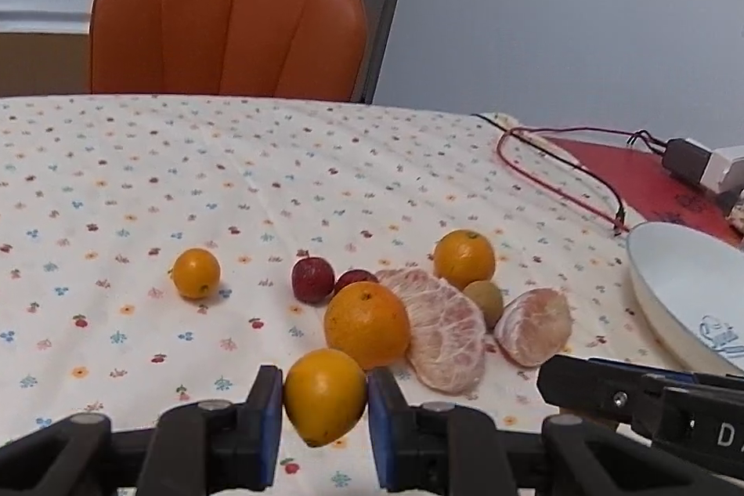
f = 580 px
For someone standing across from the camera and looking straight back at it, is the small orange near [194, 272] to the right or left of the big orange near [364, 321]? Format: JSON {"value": "right"}
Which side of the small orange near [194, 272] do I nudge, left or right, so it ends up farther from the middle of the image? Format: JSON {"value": "right"}
